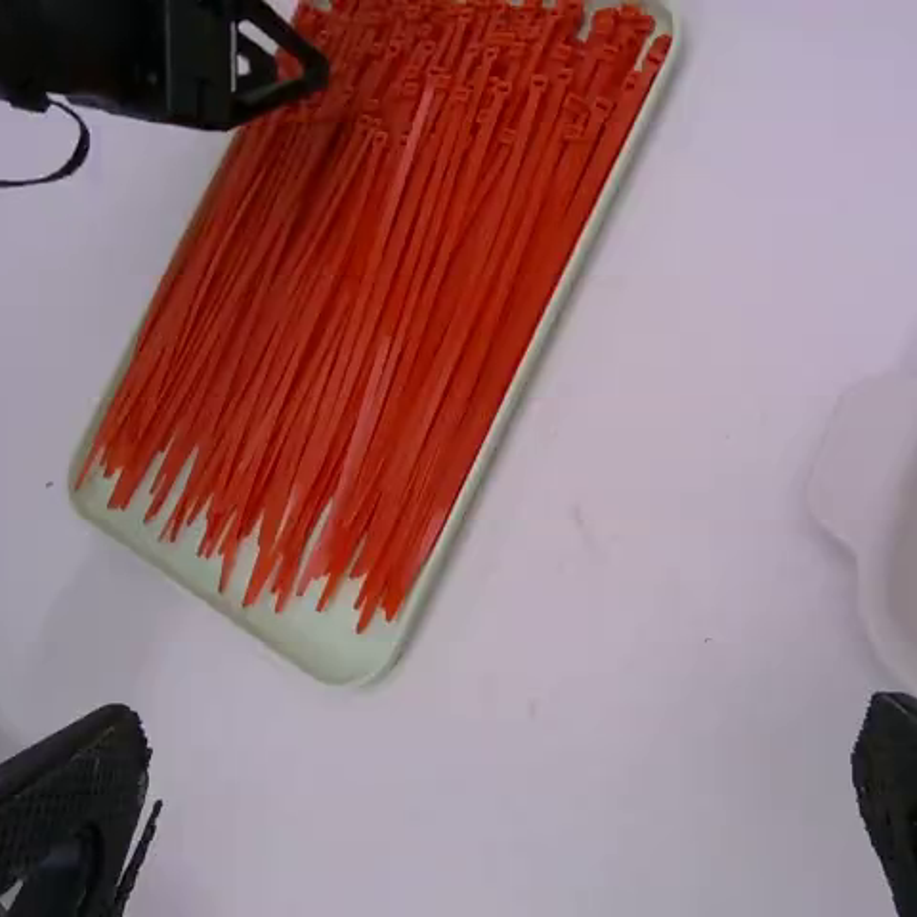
Gripper needs to go left or right to reach the tray @ column 335, row 652?

Left, I think.

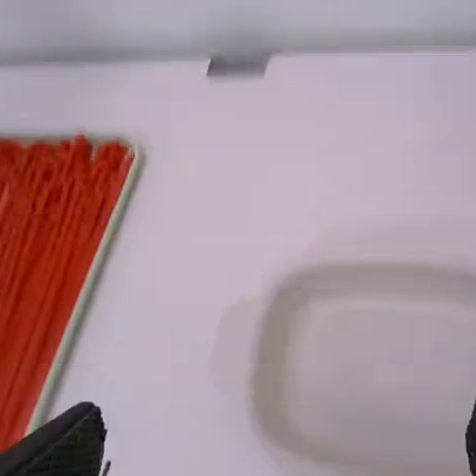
Gripper needs to go left or right to reach the shallow white dish @ column 407, row 363?

Right, I think.

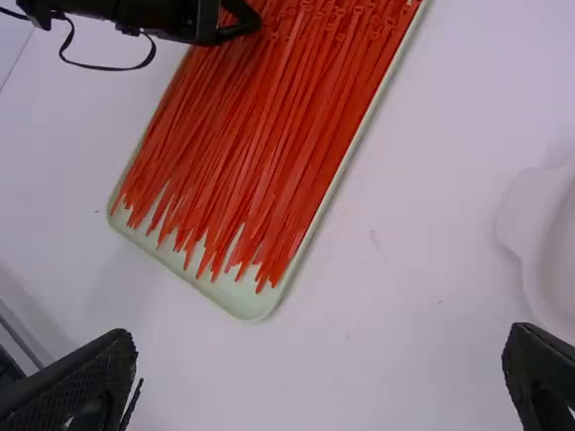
Gripper needs to go left or right to reach the tray @ column 248, row 304?

Left, I think.

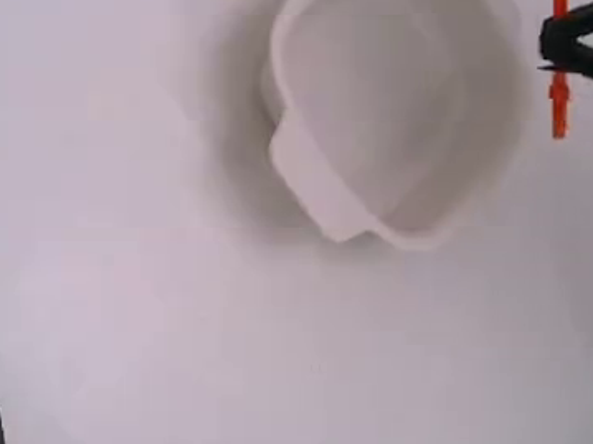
Gripper needs to go left or right to reach the bowl @ column 390, row 93?

Right, I think.

